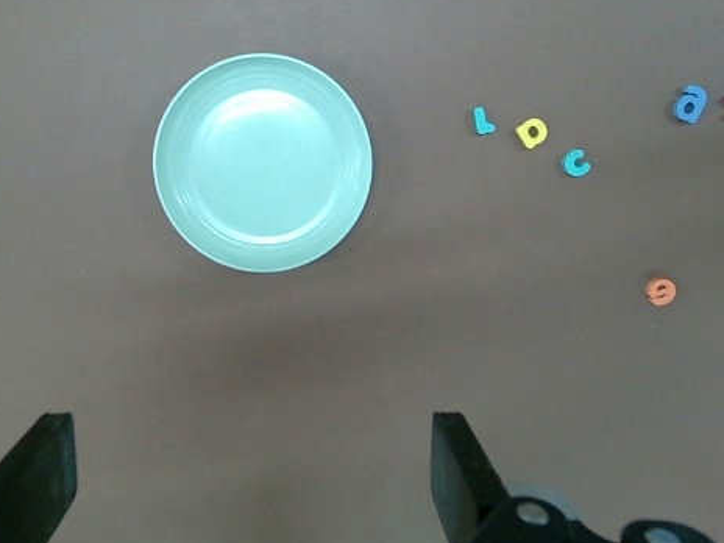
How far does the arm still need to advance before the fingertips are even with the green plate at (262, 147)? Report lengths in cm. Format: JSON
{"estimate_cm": 40.5}
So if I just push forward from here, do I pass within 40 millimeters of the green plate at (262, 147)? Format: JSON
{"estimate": false}
